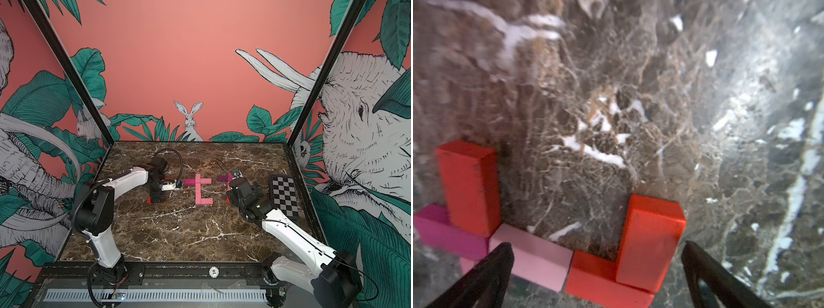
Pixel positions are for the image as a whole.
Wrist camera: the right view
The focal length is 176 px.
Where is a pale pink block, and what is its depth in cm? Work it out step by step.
Position in the image: (537, 257)
Endpoints: (489, 240), (568, 272)
Size in the image = √((568 - 489)² + (272 - 240)²) = 85 px
Real size ≈ 6.1 cm
Depth = focal length × real size / size in the image = 176 × 6.1 / 85 = 12.6 cm
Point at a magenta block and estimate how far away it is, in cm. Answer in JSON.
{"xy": [445, 233], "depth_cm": 13.4}
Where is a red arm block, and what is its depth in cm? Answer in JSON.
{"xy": [469, 187], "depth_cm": 11.1}
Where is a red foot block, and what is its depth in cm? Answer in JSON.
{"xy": [648, 242], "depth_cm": 10.2}
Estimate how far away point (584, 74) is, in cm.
8.9
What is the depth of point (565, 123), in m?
0.10
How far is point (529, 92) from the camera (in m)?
0.10
